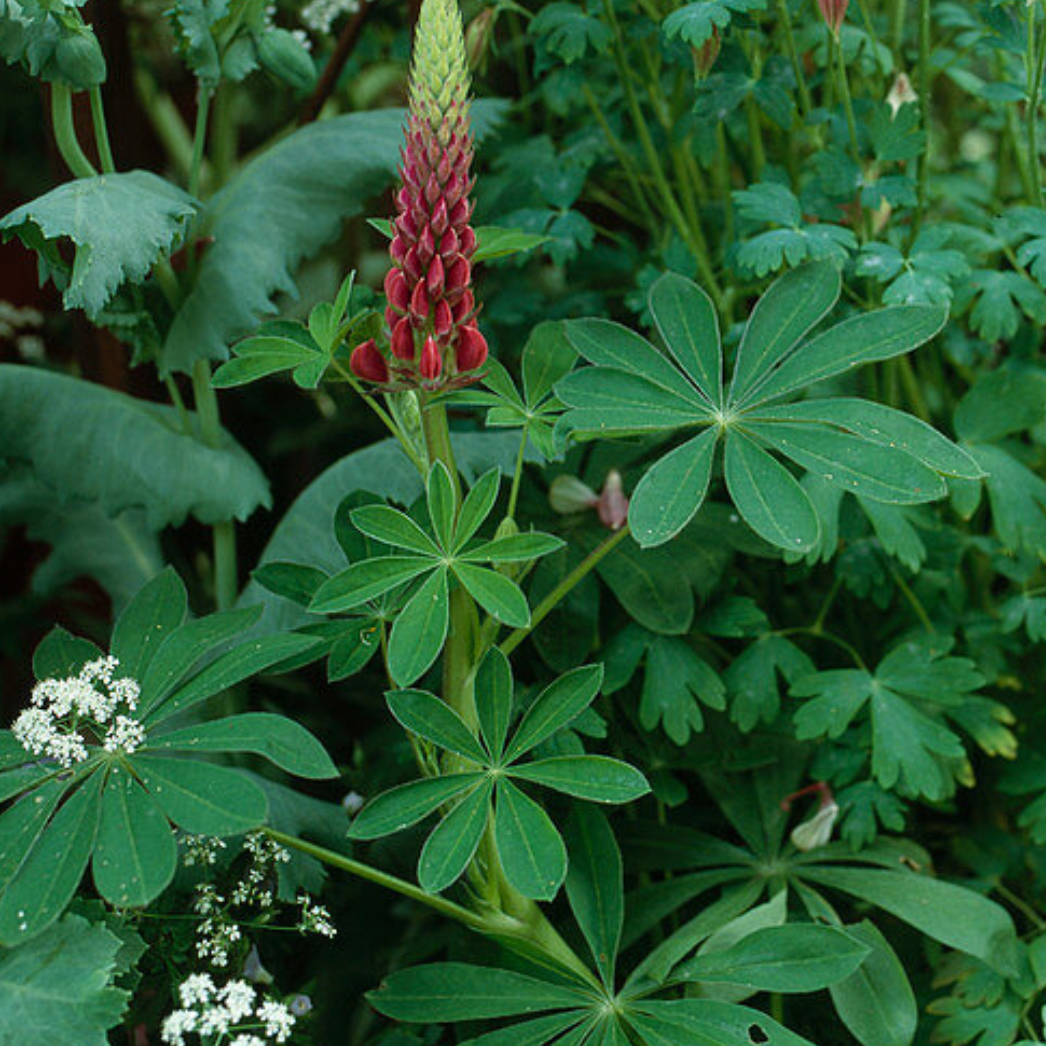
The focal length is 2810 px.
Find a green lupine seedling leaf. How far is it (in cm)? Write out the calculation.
Position in the image: (760, 408)
Endpoints: (559, 384), (978, 460)
Apparent span = sqrt((978 - 559)^2 + (460 - 384)^2) = 426 px
Physical span ≈ 13.4 cm
Depth = focal length * physical span / apparent span = 2810 * 13.4 / 426 = 88.4 cm
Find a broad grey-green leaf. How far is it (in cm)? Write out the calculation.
Position in the image: (277, 227)
Endpoints: (164, 361), (384, 108)
Apparent span = sqrt((384 - 164)^2 + (361 - 108)^2) = 335 px
Physical span ≈ 11.7 cm
Depth = focal length * physical span / apparent span = 2810 * 11.7 / 335 = 98.1 cm
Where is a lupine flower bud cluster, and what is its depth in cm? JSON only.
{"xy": [434, 218], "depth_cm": 83.6}
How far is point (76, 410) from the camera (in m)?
0.956
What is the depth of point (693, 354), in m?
0.900
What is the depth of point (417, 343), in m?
0.842
